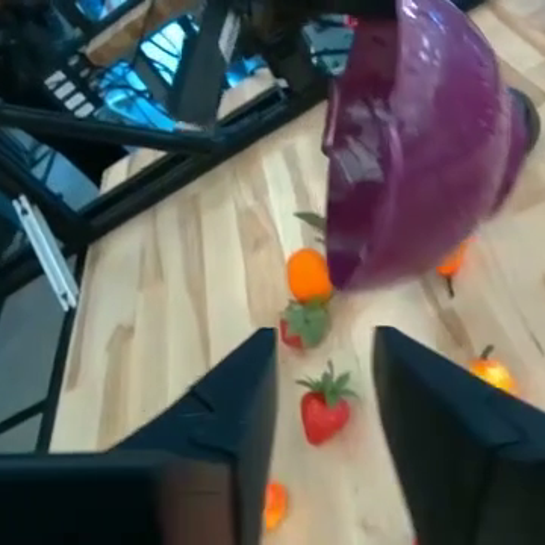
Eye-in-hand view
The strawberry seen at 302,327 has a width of 3.6 centimetres.
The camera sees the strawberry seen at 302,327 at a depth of 36.4 centimetres.
